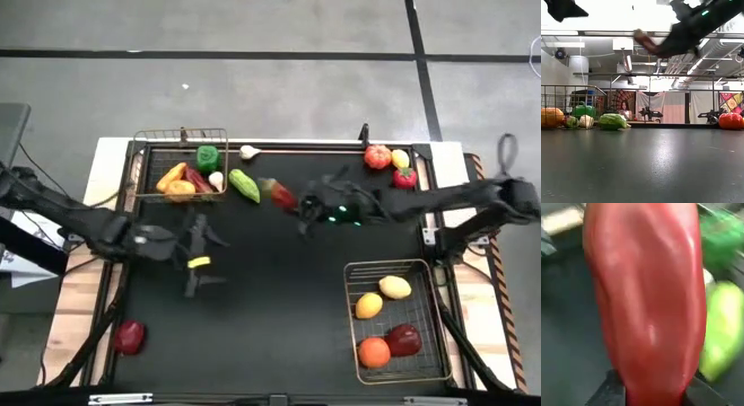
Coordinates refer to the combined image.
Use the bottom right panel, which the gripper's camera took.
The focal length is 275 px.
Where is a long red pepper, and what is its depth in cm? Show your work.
Pixel: (645, 317)
Edge pixels: (604, 336), (705, 327)
Size in the image = sqrt((705 - 604)^2 + (336 - 327)^2) = 101 px
Actual size ≈ 3.3 cm
Distance from the camera = focal length * actual size / size in the image = 275 * 3.3 / 101 = 9.0 cm
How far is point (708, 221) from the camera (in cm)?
38.8
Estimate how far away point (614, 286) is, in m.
0.08
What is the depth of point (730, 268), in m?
0.43
